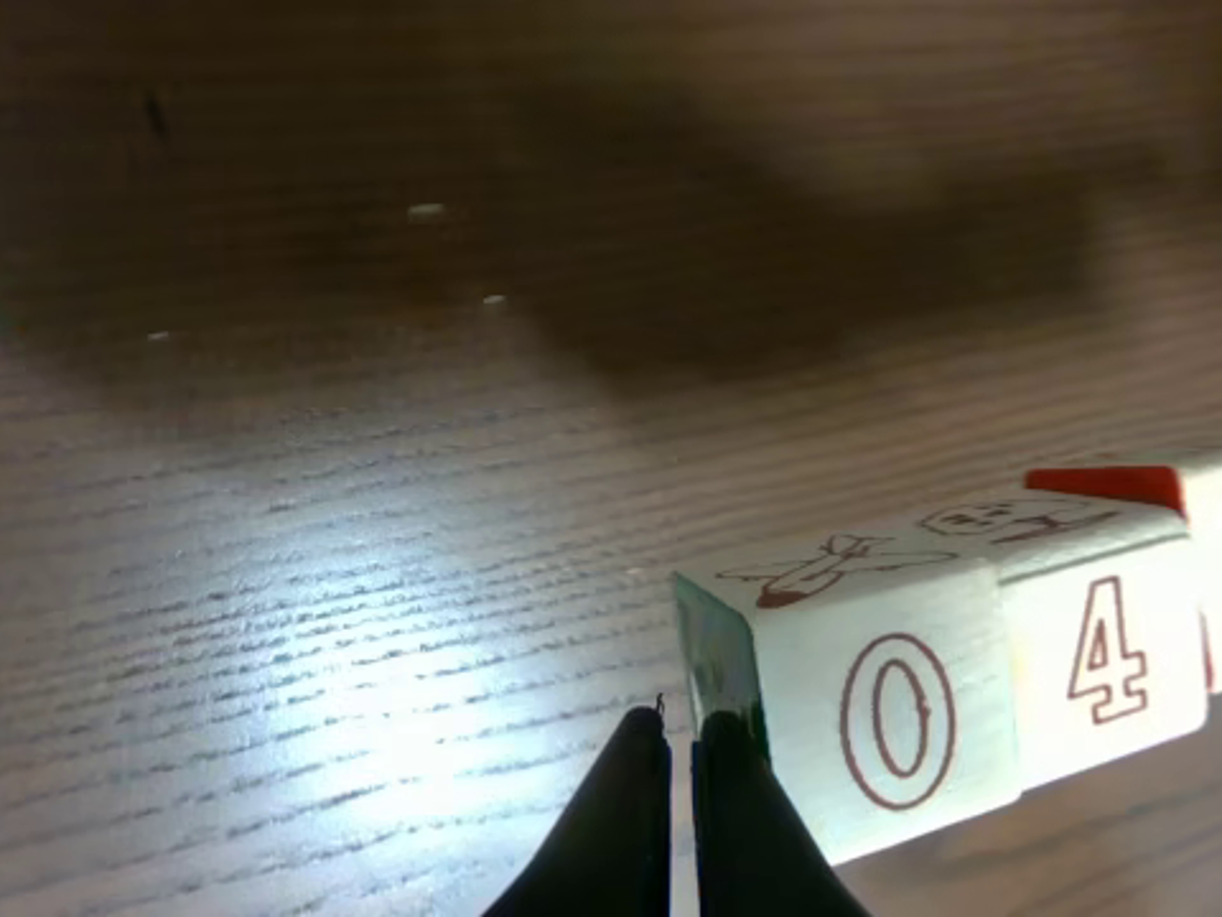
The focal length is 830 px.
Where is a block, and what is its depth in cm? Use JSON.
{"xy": [1093, 556], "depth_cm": 10.0}
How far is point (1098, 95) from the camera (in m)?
0.177
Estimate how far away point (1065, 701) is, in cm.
9.6
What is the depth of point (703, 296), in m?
0.155
